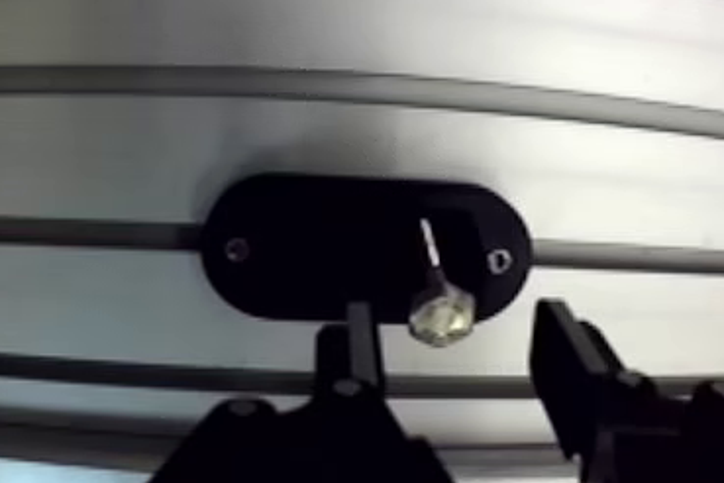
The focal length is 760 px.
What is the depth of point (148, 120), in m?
0.226
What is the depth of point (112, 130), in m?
0.227
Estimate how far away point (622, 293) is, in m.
0.250
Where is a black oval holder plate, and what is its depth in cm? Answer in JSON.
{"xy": [281, 250], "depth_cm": 22.9}
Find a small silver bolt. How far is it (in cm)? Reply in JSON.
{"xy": [440, 305], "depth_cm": 19.3}
